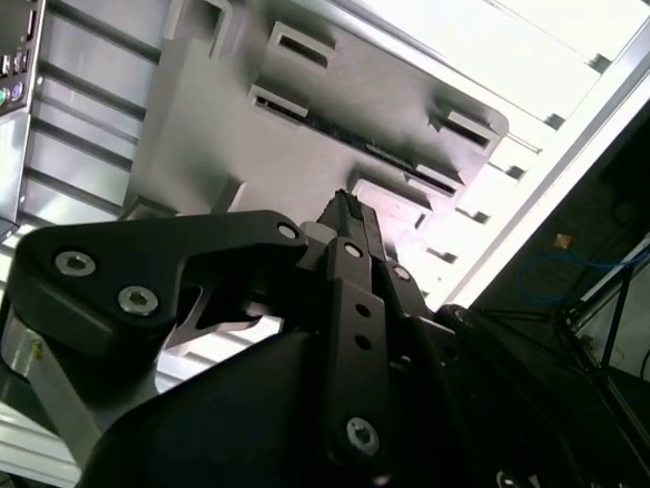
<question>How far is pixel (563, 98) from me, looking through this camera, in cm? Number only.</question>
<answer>27.9</answer>
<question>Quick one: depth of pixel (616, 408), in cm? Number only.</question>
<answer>105.3</answer>
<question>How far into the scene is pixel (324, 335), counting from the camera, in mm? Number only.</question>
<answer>89</answer>
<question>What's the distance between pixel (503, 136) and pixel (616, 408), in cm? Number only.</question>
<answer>106.5</answer>
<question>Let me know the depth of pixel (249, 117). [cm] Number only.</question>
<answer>28.3</answer>
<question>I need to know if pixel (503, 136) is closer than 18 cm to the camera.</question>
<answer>No.</answer>
